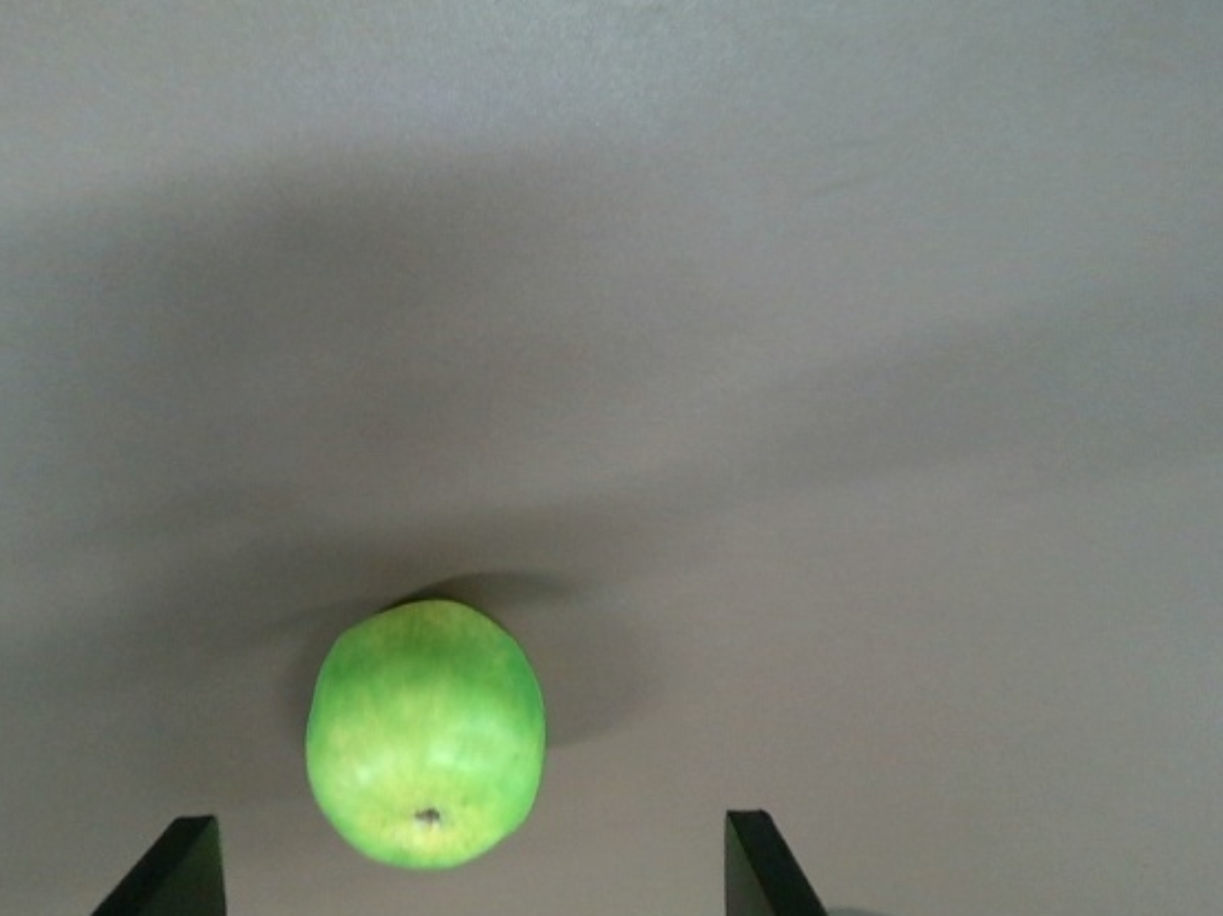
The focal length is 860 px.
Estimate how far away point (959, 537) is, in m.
0.301
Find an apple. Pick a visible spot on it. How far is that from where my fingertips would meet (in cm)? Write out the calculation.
Where the fingertips would meet: pixel (474, 828), depth: about 16.4 cm
Apple: pixel (427, 731), depth: about 25.2 cm
Forward = object depth - fingertip depth = 25.2 - 16.4 = 8.8 cm
Right of the fingertips: about -2.0 cm
Down from the fingertips: about 0.3 cm
Distance = sqrt(forward^2 + right^2 + down^2) = sqrt(8.8^2 + (-2.0)^2 + 0.3^2) = 9.0 cm
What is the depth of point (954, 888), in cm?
38.5
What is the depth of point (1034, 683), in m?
0.333
